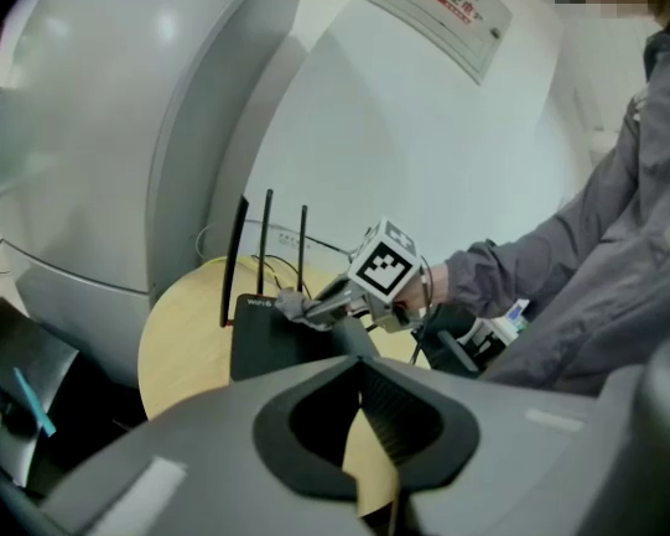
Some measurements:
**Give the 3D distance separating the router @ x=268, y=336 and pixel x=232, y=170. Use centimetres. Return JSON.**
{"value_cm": 66.6}

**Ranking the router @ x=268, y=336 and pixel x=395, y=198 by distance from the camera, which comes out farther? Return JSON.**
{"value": "pixel x=395, y=198"}

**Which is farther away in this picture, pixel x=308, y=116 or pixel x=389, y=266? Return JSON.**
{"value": "pixel x=308, y=116"}

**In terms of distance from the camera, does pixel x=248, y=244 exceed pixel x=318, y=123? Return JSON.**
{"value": true}

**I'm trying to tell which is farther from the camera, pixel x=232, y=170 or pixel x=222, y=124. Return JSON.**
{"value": "pixel x=232, y=170"}

